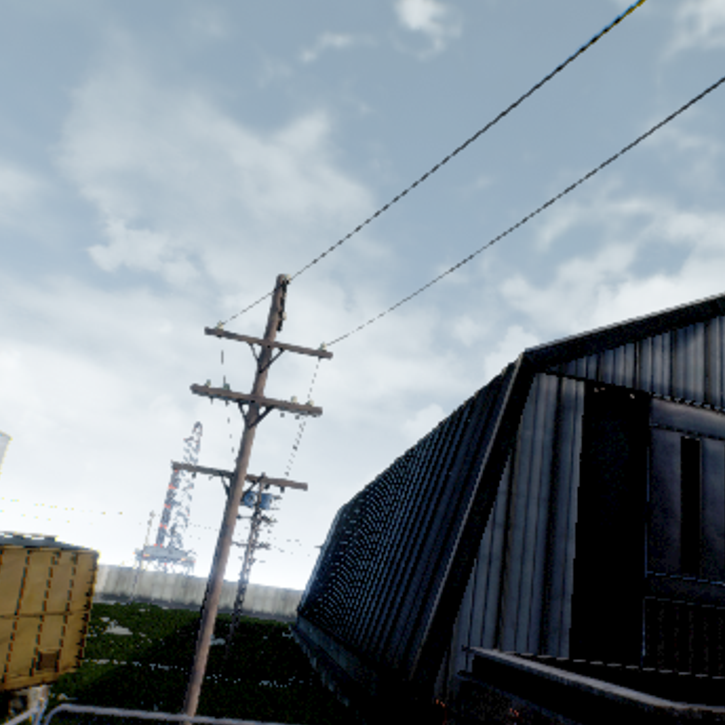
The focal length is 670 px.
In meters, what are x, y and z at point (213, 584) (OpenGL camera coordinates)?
(-2.42, -3.75, -11.49)

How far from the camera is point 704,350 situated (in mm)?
21294

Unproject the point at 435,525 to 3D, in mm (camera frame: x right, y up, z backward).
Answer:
(2459, -5363, -21647)

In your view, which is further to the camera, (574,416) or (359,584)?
(359,584)

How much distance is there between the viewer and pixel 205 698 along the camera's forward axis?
22.0 metres

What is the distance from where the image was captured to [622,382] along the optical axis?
67.2 ft

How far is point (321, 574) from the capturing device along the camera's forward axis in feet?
174

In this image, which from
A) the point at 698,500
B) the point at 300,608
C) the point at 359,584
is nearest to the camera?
the point at 698,500

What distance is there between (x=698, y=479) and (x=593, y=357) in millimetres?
5206

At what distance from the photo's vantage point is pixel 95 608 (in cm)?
6158

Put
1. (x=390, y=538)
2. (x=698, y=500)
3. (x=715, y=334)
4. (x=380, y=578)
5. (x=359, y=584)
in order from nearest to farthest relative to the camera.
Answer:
(x=698, y=500) → (x=715, y=334) → (x=380, y=578) → (x=390, y=538) → (x=359, y=584)

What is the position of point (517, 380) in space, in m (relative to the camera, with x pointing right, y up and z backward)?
(4.76, -0.58, -19.98)

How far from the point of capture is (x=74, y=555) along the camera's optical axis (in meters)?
19.3

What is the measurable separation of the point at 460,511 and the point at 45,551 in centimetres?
1106

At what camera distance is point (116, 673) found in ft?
81.6

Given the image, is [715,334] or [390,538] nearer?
[715,334]

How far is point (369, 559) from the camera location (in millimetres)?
31424

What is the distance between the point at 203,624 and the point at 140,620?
143ft

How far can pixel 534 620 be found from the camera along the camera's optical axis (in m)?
17.9

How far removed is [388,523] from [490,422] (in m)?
12.0

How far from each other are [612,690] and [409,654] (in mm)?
16608

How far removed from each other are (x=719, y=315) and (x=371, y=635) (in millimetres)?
16364

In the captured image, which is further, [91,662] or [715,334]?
[91,662]
